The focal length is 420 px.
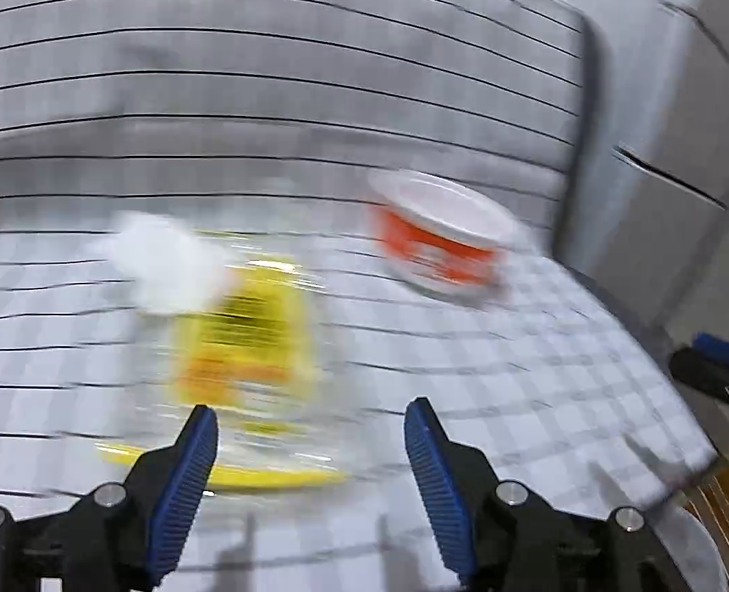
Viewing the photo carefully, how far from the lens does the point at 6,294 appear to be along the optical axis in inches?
10.45

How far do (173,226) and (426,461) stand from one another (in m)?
0.267

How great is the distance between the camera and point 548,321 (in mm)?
397

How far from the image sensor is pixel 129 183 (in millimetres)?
337

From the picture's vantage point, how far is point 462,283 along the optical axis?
0.375 m

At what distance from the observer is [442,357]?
1.032 ft

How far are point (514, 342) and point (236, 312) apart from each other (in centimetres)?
23.5

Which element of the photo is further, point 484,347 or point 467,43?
point 467,43

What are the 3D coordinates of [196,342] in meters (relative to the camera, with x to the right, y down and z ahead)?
(-0.103, 0.028, 0.244)

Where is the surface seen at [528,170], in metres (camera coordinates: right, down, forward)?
(0.206, -0.154, 0.482)

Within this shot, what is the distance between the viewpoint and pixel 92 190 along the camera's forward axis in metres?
0.326

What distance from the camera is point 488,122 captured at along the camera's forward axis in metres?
0.440

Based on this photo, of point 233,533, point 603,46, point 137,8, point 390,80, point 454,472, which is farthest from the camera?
point 603,46

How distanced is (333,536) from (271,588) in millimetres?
40

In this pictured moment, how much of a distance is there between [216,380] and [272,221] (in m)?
0.225

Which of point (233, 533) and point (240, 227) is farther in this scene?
point (240, 227)

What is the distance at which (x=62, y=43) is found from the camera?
243 millimetres
